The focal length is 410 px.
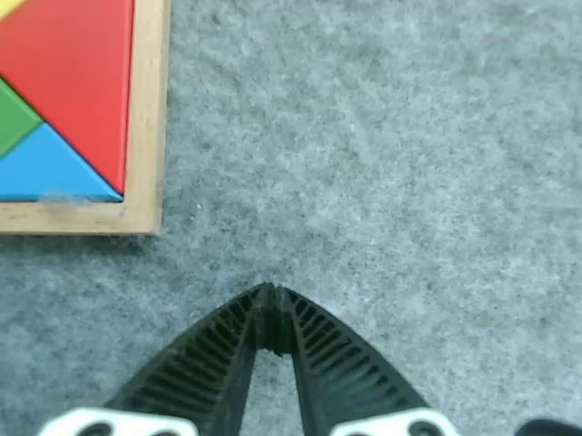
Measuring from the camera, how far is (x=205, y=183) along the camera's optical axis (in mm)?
136

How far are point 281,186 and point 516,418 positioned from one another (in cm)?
10.9

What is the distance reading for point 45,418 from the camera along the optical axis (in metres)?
0.122

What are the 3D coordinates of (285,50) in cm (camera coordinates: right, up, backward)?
(-0.6, 6.0, -14.6)

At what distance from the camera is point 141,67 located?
0.433 ft

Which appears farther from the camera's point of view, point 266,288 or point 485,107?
point 485,107

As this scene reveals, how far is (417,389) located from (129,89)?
0.440 feet

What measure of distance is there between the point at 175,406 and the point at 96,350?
2.36 inches

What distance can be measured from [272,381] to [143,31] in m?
0.120

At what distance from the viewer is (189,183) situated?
13.6cm

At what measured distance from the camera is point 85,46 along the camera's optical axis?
0.131 meters

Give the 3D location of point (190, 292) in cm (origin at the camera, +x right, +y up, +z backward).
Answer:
(-3.5, -2.4, -13.1)

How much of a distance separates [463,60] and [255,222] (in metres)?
0.097

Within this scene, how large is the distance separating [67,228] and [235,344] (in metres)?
0.064

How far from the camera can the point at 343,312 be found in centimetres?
13.5

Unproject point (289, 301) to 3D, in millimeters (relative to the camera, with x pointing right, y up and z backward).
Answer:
(-3, -23, -114)

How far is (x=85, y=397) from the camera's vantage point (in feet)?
0.407

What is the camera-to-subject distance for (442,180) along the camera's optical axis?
14.4 centimetres

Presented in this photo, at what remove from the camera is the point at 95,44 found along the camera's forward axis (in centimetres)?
13.1
